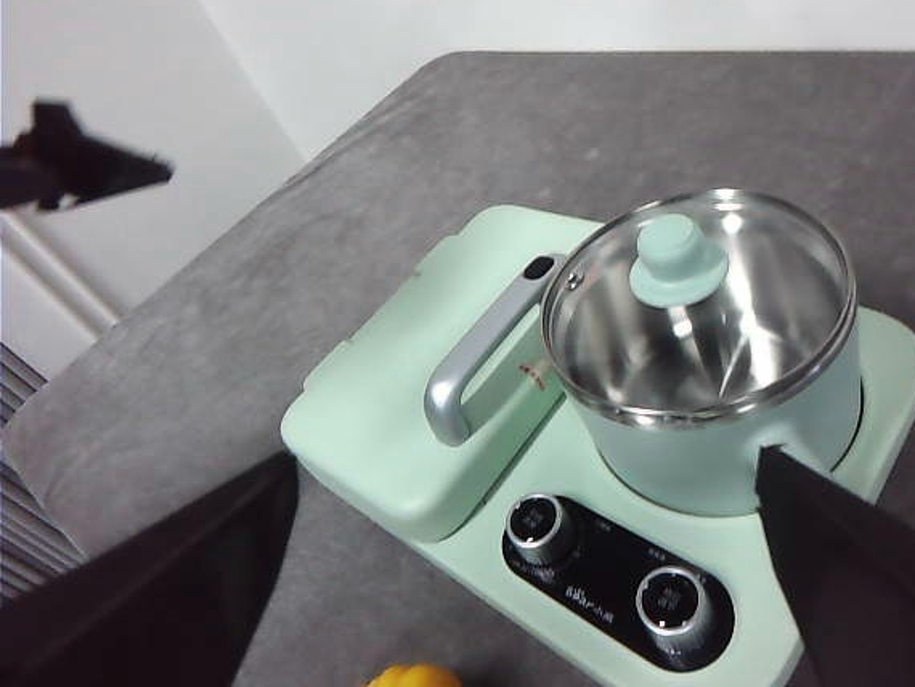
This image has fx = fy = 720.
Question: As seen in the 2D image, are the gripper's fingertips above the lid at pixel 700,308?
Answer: no

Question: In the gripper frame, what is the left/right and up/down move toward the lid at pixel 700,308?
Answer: right by 84 millimeters, down by 59 millimeters

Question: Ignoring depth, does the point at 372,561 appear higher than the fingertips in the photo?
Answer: no

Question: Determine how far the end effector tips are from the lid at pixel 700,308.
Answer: 244 millimeters

